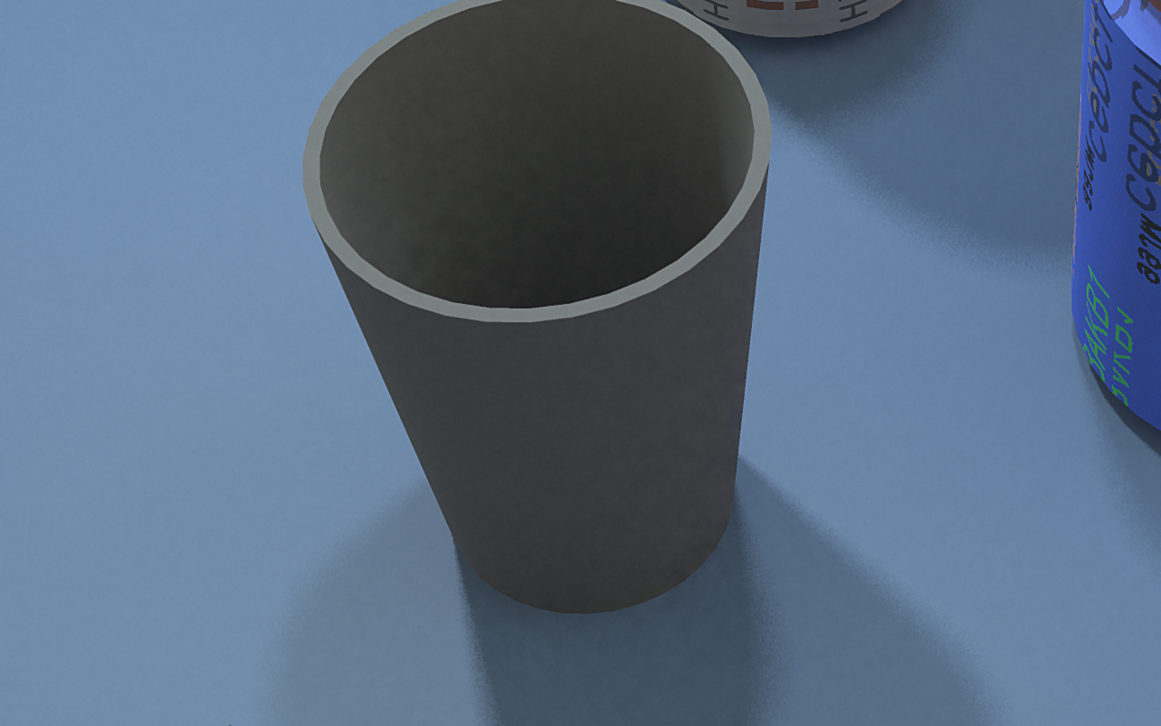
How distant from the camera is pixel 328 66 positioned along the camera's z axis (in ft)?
2.171

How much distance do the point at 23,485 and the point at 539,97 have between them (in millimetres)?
141

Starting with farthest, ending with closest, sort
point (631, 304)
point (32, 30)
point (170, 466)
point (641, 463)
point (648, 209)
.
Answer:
1. point (32, 30)
2. point (170, 466)
3. point (648, 209)
4. point (641, 463)
5. point (631, 304)

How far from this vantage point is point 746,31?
2.119ft

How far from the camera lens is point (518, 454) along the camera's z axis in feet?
1.662

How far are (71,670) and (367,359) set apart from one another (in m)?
0.093

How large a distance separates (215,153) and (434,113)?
0.128 m

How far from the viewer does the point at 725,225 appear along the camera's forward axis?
48.0cm

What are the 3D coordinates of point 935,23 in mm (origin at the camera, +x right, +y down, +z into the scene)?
(81, -77, 651)

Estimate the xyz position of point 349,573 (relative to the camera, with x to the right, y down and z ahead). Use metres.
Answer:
(-0.046, 0.042, 0.567)

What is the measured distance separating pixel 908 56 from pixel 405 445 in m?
0.151

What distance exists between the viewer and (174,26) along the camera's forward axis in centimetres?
67.6

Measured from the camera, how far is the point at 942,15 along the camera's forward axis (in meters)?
0.652

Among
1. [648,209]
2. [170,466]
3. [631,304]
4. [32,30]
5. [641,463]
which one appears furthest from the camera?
[32,30]

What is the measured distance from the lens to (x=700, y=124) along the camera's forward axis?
524mm

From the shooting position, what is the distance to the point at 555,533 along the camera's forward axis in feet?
1.735

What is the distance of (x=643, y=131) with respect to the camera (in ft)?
1.760

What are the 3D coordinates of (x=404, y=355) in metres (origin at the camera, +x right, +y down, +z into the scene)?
(-0.030, -0.001, 0.494)

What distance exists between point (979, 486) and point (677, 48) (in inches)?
4.42

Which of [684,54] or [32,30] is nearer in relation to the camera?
[684,54]

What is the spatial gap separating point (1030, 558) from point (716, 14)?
0.160 m
